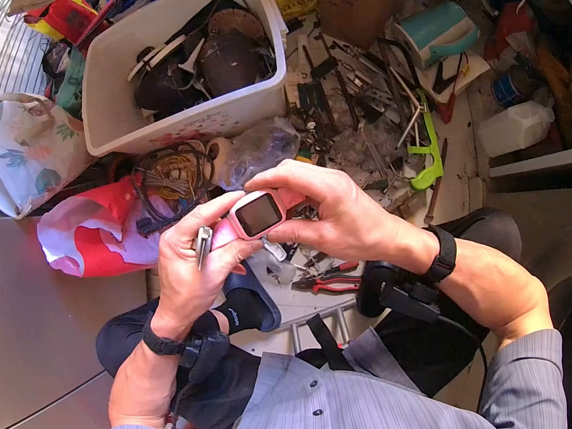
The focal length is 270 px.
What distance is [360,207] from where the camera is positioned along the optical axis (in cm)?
23.3

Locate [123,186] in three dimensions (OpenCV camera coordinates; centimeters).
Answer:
(-37.5, -6.3, 54.9)

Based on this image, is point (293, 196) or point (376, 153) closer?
point (293, 196)

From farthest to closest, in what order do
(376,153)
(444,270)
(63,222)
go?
1. (376,153)
2. (63,222)
3. (444,270)

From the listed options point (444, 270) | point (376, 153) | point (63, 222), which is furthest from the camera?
point (376, 153)

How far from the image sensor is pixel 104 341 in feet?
1.04

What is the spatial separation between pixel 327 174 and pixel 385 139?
49.7cm

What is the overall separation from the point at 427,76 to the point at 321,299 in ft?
2.47

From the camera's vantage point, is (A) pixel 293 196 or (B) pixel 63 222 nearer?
(A) pixel 293 196

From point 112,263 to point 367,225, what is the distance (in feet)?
1.55

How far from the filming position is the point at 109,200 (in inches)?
17.41

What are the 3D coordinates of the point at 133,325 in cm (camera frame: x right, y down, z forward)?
(-21.8, 16.7, 32.9)

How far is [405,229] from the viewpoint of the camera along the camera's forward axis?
0.25m

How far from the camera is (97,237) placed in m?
0.48

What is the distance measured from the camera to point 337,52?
0.73m

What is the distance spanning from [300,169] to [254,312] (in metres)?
0.59

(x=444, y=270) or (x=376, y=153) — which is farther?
(x=376, y=153)

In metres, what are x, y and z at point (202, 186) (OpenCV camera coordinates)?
(-0.210, -0.071, 0.661)

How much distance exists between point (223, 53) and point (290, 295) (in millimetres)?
709

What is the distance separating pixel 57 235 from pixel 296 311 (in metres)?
0.68

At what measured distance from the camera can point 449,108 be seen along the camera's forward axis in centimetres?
66.7

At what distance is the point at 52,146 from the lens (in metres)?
0.46

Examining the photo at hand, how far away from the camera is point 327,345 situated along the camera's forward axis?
1.472 feet
